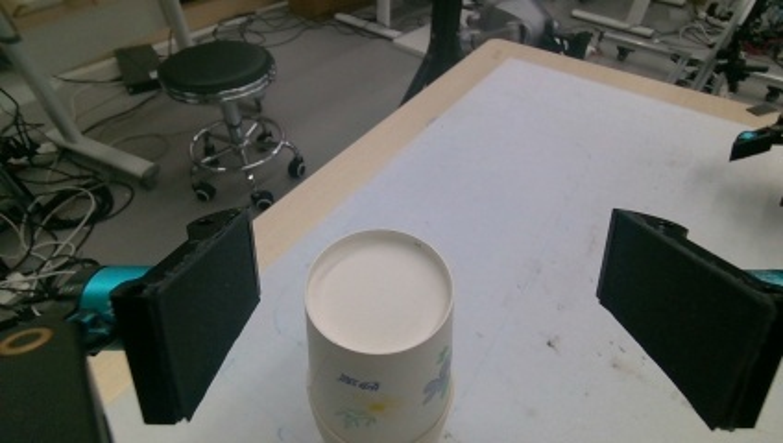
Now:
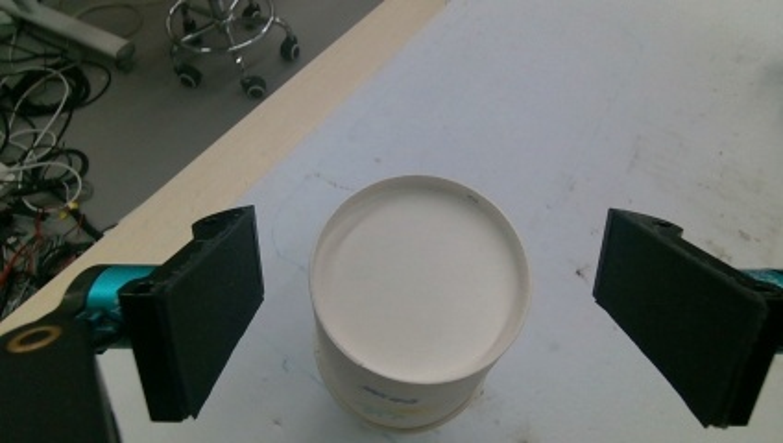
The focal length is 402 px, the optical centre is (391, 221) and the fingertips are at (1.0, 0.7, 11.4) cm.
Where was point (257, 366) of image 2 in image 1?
[254, 435]
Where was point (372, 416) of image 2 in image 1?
[350, 431]
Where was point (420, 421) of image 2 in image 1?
[390, 436]
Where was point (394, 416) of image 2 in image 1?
[367, 420]
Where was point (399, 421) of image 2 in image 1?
[373, 431]
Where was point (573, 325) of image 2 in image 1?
[547, 392]
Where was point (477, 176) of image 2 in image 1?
[455, 262]
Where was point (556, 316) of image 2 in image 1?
[531, 384]
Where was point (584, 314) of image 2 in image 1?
[557, 382]
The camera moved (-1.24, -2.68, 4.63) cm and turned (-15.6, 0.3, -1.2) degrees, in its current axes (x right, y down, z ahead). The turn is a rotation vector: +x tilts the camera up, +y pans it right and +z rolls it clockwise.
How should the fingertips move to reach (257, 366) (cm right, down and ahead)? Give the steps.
Same point in image 1: (254, 435)
Lens distortion: small
Without the rotation = (254, 435) rotated by (15.6, -0.3, 1.2) degrees = (262, 307)
Disparity in y = 307 − 366 = -59 px
Pixels from centre = 307 − 221 = 86 px
Depth = (focal length × move down − pixels from centre × move ahead) / disparity = (402 × (-2.68) − 86 × 4.63) / (-59) = (-1077.36 − 398.18) / (-59) = -1475.54 / (-59) = 25.0 cm
Right of the camera = (x − centre x) × depth / focal length = (257 − 391) × 25.0 / 402 = -8.3 cm
Down from the camera = (y − centre y) × depth / focal length = (366 − 221) × 25.0 / 402 = 9.0 cm
From the fingertips = (right, down, depth) − fingertips = (-8.3, 9.0, 25.0) − (1.0, 0.7, 11.4) = (-9.3, 8.3, 13.6) cm
Between the fingers? no
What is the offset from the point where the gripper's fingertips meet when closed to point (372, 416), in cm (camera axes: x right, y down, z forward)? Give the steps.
Same point in image 1: (350, 431)
Lens distortion: small
Without the rotation = (350, 431) rotated by (15.6, -0.3, 1.2) degrees = (349, 306)
Disparity in y = 306 − 416 = -110 px
Pixels from centre = 306 − 221 = 85 px
Depth = (focal length × move down − pixels from centre × move ahead) / disparity = (402 × (-2.68) − 85 × 4.63) / (-110) = (-1077.36 − 393.55) / (-110) = -1470.91 / (-110) = 13.4 cm
Right of the camera = (x − centre x) × depth / focal length = (372 − 391) × 13.4 / 402 = -0.6 cm
Down from the camera = (y − centre y) × depth / focal length = (416 − 221) × 13.4 / 402 = 6.5 cm
From the fingertips = (right, down, depth) − fingertips = (-0.6, 6.5, 13.4) − (1.0, 0.7, 11.4) = (-1.6, 5.8, 2.0) cm
Between the fingers? no
